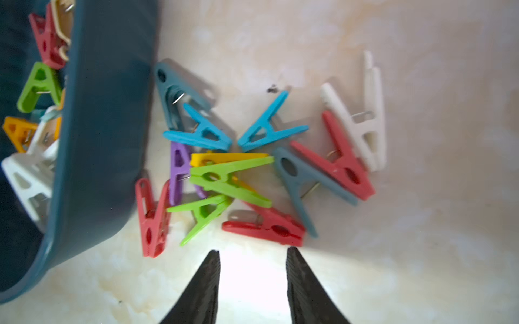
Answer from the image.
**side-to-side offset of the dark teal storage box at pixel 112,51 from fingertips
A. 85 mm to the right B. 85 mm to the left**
B. 85 mm to the left

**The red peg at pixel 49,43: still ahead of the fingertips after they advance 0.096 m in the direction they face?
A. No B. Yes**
B. Yes

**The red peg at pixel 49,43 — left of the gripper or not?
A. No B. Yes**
B. Yes

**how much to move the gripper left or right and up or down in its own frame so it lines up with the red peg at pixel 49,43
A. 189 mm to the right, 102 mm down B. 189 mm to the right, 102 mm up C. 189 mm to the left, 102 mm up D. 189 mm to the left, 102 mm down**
C. 189 mm to the left, 102 mm up

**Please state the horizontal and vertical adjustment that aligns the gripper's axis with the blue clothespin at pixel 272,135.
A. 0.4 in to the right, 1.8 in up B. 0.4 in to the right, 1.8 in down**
A. 0.4 in to the right, 1.8 in up

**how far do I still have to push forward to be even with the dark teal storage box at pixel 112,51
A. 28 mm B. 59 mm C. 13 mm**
B. 59 mm

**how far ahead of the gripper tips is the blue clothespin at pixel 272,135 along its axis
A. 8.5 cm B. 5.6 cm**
B. 5.6 cm

